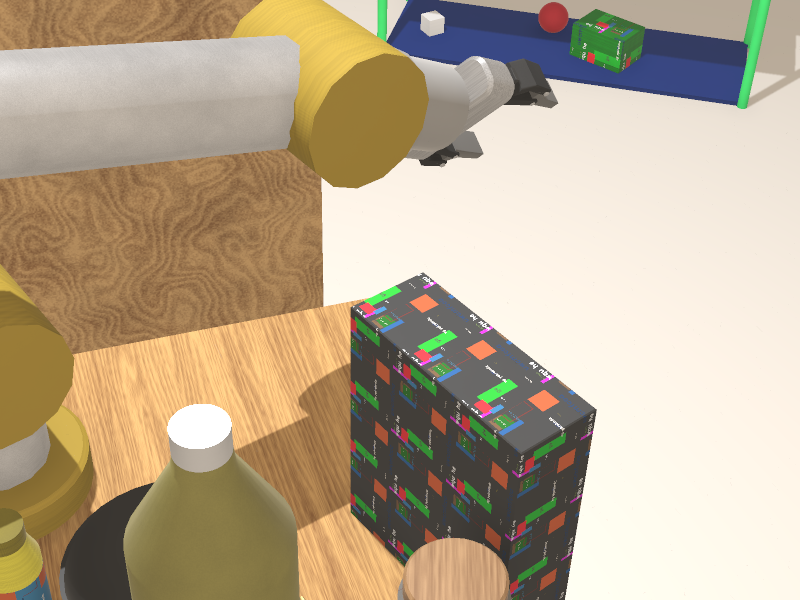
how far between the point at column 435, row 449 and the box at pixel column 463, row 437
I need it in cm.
4

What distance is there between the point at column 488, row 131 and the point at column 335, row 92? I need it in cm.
178

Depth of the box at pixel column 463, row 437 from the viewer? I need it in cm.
81

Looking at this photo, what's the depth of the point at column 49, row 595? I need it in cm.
89

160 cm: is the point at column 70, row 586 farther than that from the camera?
nope

